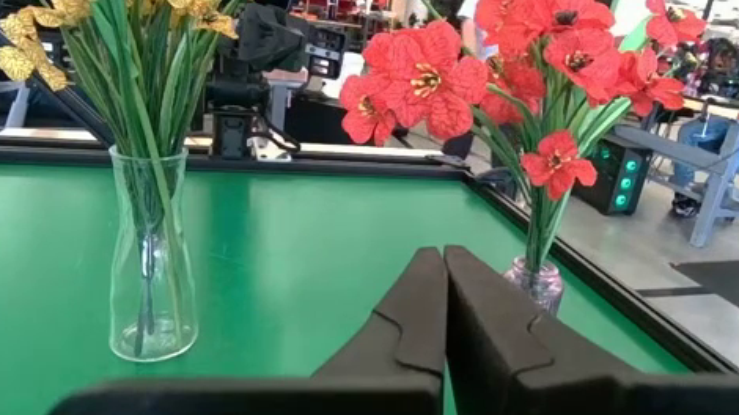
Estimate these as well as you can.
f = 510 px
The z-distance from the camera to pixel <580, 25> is 226 millimetres.
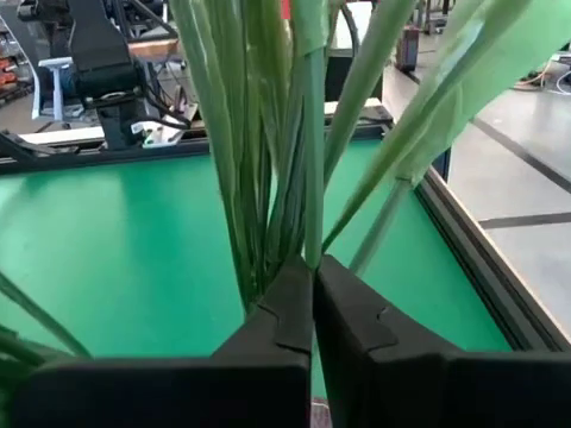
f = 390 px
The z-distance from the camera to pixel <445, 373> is 40 millimetres.
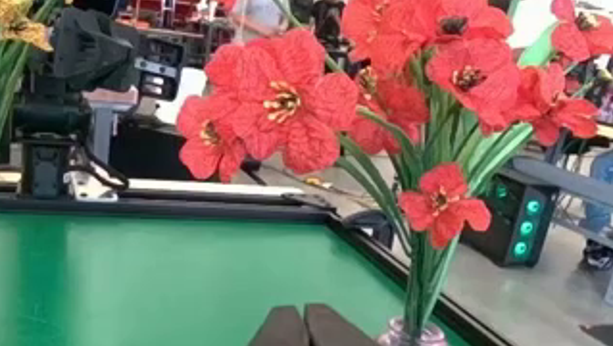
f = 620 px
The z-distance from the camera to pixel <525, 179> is 3693 millimetres.
